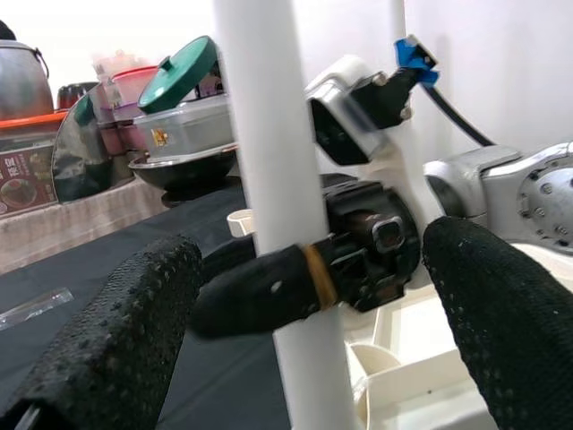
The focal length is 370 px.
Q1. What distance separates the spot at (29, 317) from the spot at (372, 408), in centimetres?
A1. 46.4 centimetres

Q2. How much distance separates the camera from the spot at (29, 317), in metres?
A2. 0.487 metres

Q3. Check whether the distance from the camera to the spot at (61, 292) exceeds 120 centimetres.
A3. no

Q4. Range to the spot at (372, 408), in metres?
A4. 0.277 metres

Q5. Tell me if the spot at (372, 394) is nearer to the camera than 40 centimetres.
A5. yes

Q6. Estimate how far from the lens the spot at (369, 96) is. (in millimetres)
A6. 163 millimetres

